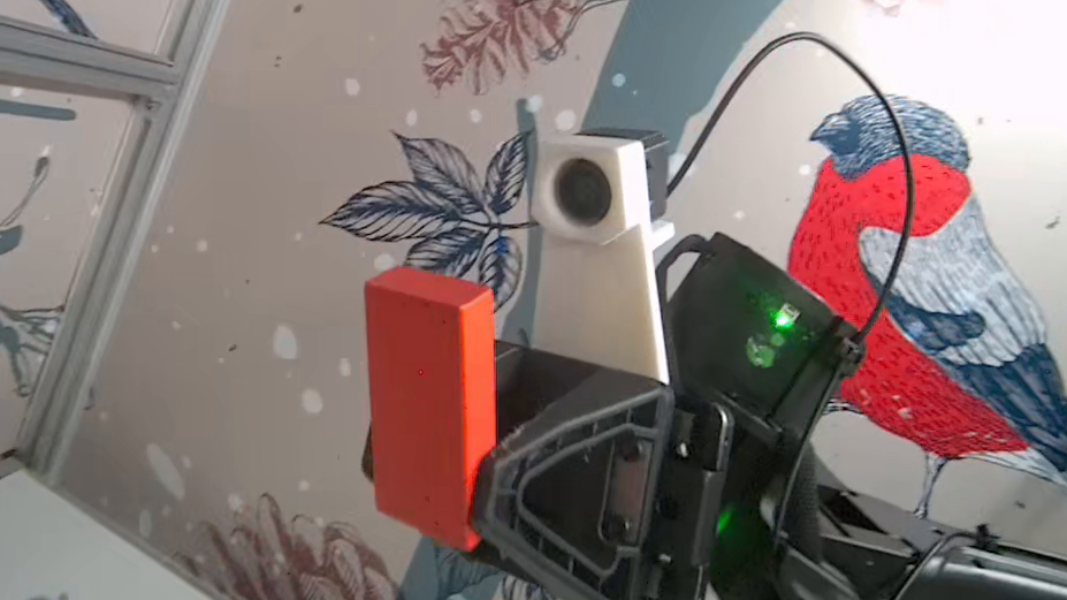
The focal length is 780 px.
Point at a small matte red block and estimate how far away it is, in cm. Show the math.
Position in the image: (429, 318)
Endpoints: (371, 409), (494, 408)
Span in the image = √((494 - 371)² + (409 - 408)²) = 123 px
Real span ≈ 3.1 cm
Distance = focal length · real span / span in the image = 780 · 3.1 / 123 = 19.7 cm
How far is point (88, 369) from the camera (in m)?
0.861
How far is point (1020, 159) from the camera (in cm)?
61.1
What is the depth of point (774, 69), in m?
0.643
